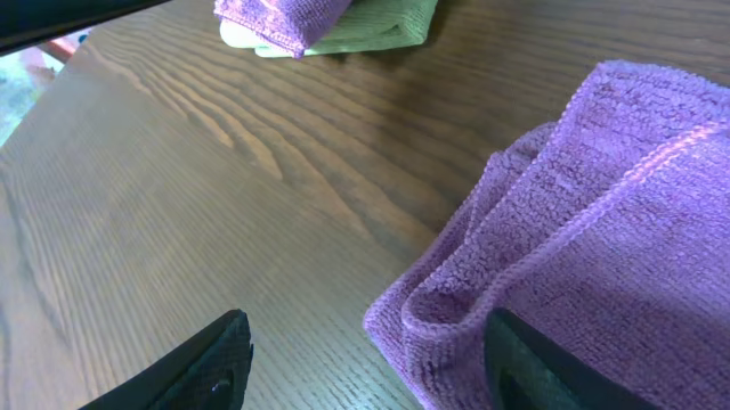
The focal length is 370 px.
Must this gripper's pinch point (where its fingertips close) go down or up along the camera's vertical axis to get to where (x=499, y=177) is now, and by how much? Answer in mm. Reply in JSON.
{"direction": "up", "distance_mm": 44}

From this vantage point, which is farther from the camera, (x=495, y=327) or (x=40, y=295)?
(x=40, y=295)

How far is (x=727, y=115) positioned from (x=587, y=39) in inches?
3.32

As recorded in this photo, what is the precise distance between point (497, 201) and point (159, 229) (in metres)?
0.23

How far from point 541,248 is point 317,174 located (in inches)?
5.08

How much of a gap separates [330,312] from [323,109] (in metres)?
0.12

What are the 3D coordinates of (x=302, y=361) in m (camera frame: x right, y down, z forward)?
(-0.027, 0.073, 0.170)

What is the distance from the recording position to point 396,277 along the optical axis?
0.539 feet

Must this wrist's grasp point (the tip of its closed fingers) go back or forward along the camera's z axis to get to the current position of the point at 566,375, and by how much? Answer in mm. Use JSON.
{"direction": "back", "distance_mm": 33}

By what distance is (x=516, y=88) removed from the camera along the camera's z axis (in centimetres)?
17.3

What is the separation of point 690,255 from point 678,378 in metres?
0.03

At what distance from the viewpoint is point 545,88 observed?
0.544 ft

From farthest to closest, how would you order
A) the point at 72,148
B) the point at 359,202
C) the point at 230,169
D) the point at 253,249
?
the point at 72,148, the point at 230,169, the point at 253,249, the point at 359,202

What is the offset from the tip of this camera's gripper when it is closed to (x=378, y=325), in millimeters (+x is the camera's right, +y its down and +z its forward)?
(6, 9, 38)

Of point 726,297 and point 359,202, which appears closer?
point 726,297

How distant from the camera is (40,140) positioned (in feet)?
1.47

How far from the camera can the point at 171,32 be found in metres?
0.39

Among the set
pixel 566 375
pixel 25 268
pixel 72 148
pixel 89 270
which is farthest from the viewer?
pixel 72 148

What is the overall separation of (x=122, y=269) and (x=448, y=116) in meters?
0.25

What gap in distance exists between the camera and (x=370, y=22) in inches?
8.20

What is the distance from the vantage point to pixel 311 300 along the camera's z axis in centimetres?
18.0

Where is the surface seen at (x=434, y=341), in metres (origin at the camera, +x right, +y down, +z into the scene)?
(0.022, 0.043, 0.114)

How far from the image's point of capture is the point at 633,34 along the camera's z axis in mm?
157

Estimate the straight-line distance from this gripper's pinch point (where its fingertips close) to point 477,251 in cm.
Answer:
5.1

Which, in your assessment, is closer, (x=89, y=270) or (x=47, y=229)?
(x=89, y=270)

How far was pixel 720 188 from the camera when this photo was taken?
0.10m

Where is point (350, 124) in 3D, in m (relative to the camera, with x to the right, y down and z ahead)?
(-0.006, -0.045, 0.213)
